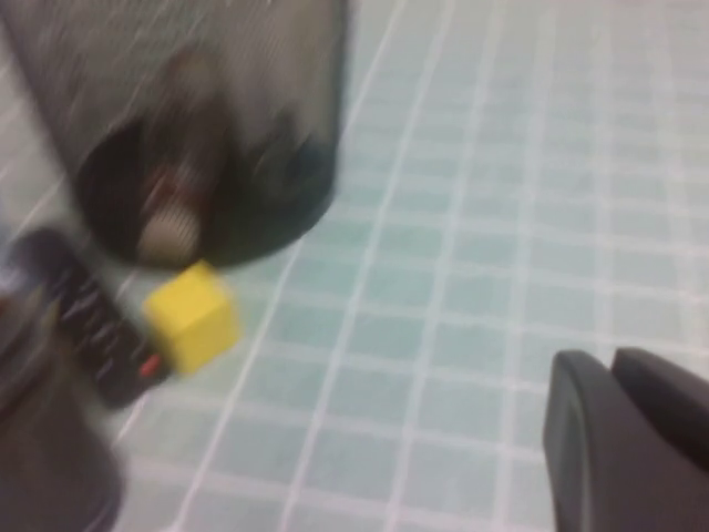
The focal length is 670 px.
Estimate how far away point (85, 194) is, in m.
0.40
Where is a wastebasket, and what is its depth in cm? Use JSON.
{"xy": [223, 121], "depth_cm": 35.5}
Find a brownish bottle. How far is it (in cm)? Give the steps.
Pixel: (176, 195)
Edges: (141, 154), (226, 157)
Apparent size = √((226 − 141)² + (157 − 154)²) = 85 px
Real size ≈ 4.4 cm
Depth = focal length × real size ÷ apparent size = 670 × 4.4 ÷ 85 = 34.7 cm
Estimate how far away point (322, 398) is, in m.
0.37
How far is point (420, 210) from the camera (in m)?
0.47
